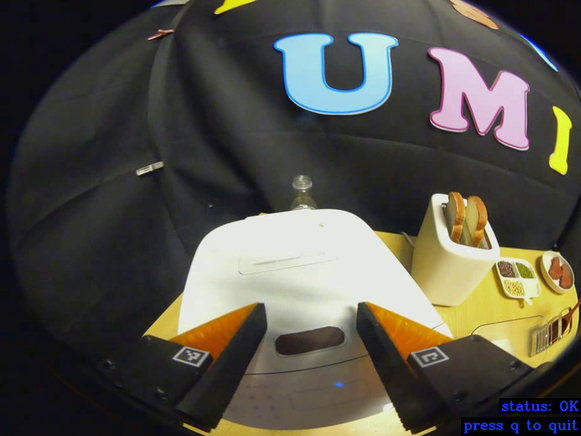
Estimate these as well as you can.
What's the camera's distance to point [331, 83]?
around 40.7cm
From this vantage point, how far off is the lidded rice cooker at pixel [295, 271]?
around 19.9cm
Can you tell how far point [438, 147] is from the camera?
around 39.5cm
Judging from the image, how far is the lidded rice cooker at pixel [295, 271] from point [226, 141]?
around 53.1cm
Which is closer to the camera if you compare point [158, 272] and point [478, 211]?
point [478, 211]
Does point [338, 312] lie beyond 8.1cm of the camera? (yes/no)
yes
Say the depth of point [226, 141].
around 56.8cm
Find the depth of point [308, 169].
around 54.9cm
